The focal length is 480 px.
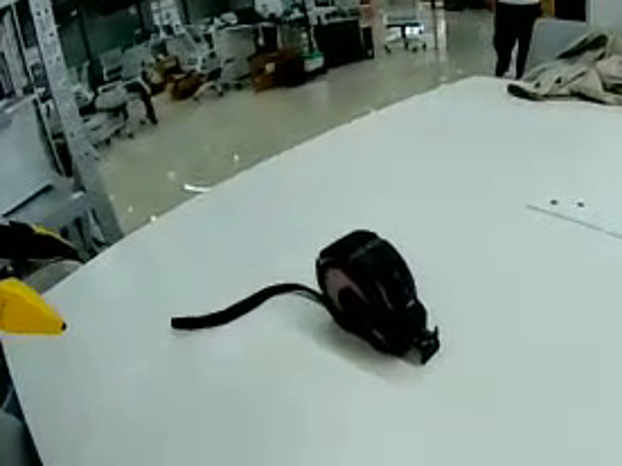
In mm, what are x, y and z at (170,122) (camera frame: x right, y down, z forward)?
(-1439, -1143, 4625)

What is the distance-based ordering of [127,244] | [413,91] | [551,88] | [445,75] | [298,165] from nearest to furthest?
[127,244] < [298,165] < [551,88] < [413,91] < [445,75]

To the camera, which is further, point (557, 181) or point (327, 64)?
point (327, 64)

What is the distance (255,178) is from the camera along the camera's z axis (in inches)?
29.84

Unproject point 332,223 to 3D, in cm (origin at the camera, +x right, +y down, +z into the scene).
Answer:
(2.6, -1.1, 58.2)

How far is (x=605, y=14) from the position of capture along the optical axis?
458.0 centimetres

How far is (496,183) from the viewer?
60.4 cm

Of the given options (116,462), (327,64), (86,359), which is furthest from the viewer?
(327,64)

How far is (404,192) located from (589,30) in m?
0.919

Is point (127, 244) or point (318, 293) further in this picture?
point (127, 244)

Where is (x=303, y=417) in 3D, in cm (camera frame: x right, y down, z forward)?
(-0.9, 13.6, 33.7)

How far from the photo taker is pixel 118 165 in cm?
379.7

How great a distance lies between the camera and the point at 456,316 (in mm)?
396

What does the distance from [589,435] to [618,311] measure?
14.5cm

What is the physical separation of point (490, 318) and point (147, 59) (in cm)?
562.5

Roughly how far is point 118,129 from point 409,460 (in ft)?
16.141

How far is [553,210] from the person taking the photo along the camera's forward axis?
523 mm

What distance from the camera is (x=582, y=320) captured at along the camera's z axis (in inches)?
14.10

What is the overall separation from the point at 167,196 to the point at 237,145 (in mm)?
772

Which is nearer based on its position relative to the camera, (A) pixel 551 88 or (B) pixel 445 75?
(A) pixel 551 88

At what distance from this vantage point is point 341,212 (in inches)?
23.65

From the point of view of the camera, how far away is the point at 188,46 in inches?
203.14

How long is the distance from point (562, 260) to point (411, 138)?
0.419 m
